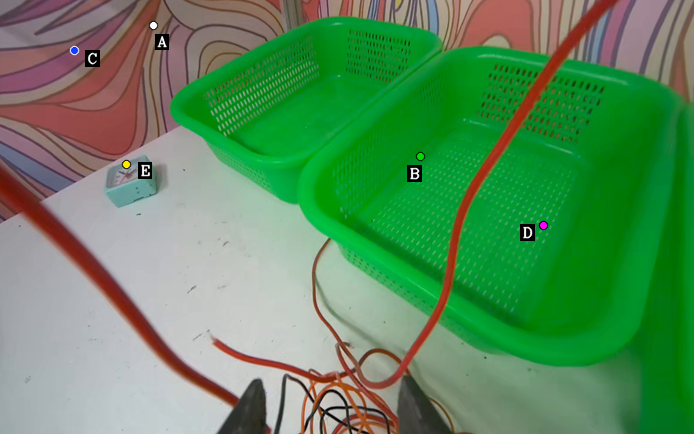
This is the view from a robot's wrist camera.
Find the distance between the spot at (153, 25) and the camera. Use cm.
50.9 centimetres.
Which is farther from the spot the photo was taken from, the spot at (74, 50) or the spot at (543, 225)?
The spot at (74, 50).
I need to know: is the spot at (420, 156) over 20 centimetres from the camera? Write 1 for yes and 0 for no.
1
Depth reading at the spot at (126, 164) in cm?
43.0 centimetres.
